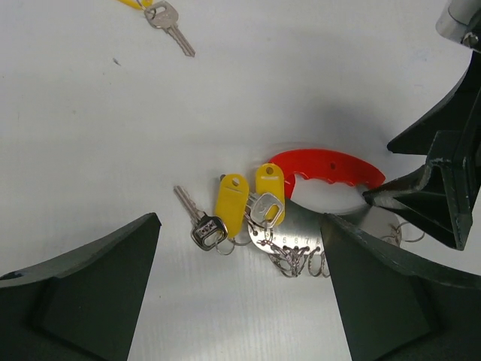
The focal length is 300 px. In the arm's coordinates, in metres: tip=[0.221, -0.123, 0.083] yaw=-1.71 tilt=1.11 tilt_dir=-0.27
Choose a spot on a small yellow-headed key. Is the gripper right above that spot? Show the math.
Small yellow-headed key: at (233, 195)
Going straight down, the gripper lands at: (213, 228)
Error right in the picture ~ 0.012 m
Error up in the picture ~ 0.023 m
Picture right, in the arm's axes = (cos(yaw), sin(yaw)) = (cos(-1.71), sin(-1.71)) = (-0.139, -0.990)
Picture up, in the arm's axes = (-sin(yaw), cos(yaw)) = (0.990, -0.139)
Move = error right * picture right + error up * picture up = 0.012 * (-0.139, -0.990) + 0.023 * (0.990, -0.139) = (0.021, -0.015) m
New position = tip + move = (0.221, -0.123) + (0.021, -0.015) = (0.242, -0.138) m
Distance to move = sqrt(0.021**2 + (-0.015)**2) = 0.026 m
Lined up (within 0.02 m)? 0.026 >= 0.02, so no
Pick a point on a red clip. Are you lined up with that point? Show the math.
Red clip: at (329, 165)
Going straight down, the gripper lands at: (213, 228)
Error right in the picture ~ 0.098 m
Error up in the picture ~ 0.054 m
Picture right, in the arm's axes = (cos(yaw), sin(yaw)) = (cos(-1.71), sin(-1.71)) = (-0.139, -0.990)
Picture up, in the arm's axes = (-sin(yaw), cos(yaw)) = (0.990, -0.139)
Move = error right * picture right + error up * picture up = 0.098 * (-0.139, -0.990) + 0.054 * (0.990, -0.139) = (0.040, -0.105) m
New position = tip + move = (0.221, -0.123) + (0.040, -0.105) = (0.261, -0.228) m
Distance to move = sqrt(0.040**2 + (-0.105)**2) = 0.112 m
Lined up (within 0.02 m)? 0.112 >= 0.02, so no
